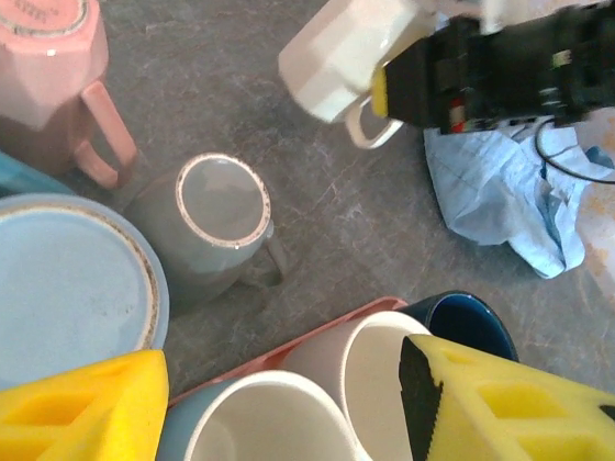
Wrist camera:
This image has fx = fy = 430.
Straight-line range from the fingertips to the upside-down pink mug seen at 25,44: 182 millimetres.
The TCP, moving up or down in the tool frame to center on the white faceted ceramic mug seen at 342,38, needs to go 40 millimetres up.
The distance separating the upside-down grey mug seen at 217,221 from the fingertips is 125 millimetres.
Looking through the camera, the white faceted ceramic mug seen at 342,38 is about 313 millimetres away.
